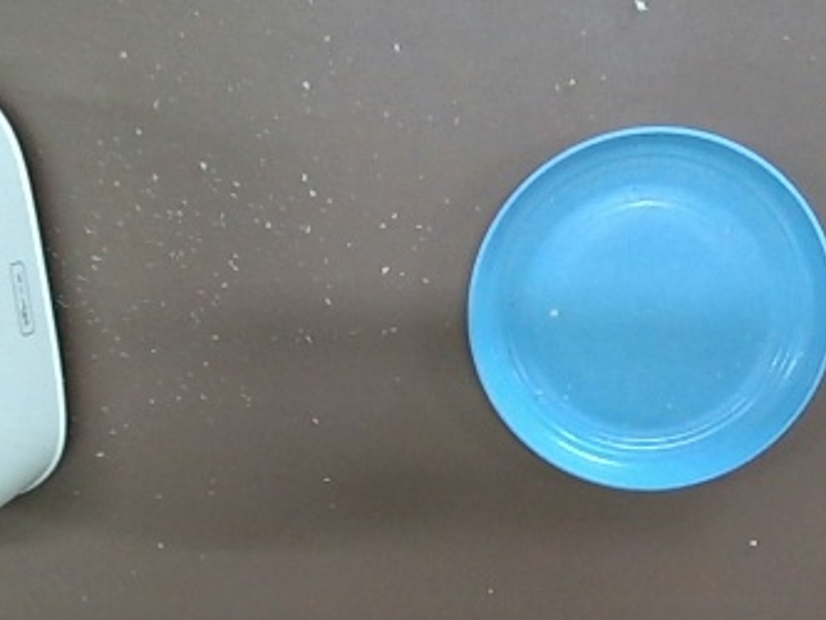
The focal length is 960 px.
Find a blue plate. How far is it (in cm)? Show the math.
Position in the image: (653, 291)
Endpoints: (486, 392), (819, 225)
Apparent span = √((819 − 486)² + (392 − 225)²) = 373 px
Actual span ≈ 19.8 cm
Depth = focal length × actual span ÷ apparent span = 960 × 19.8 ÷ 373 = 51.0 cm
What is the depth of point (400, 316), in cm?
53.8
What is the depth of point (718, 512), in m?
0.572
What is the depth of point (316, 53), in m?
0.501
